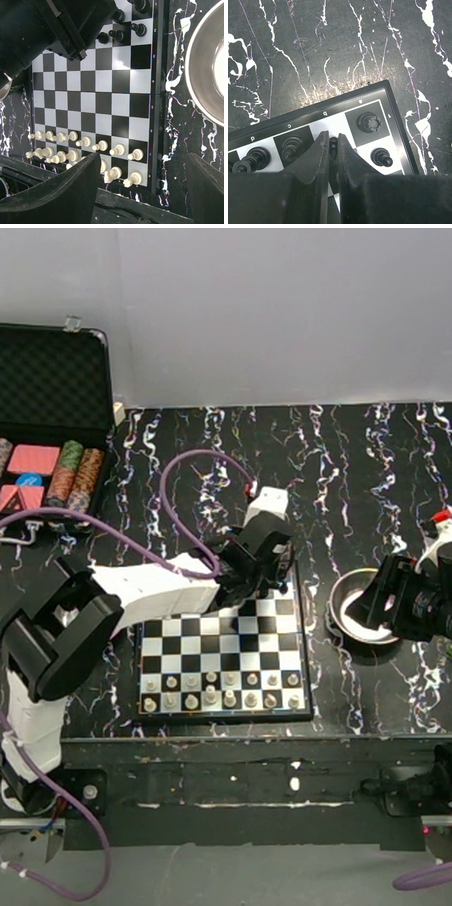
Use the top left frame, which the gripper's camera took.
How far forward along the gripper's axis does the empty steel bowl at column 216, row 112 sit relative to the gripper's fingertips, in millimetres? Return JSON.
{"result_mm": 89}
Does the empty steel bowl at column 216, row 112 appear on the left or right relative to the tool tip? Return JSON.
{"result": "right"}
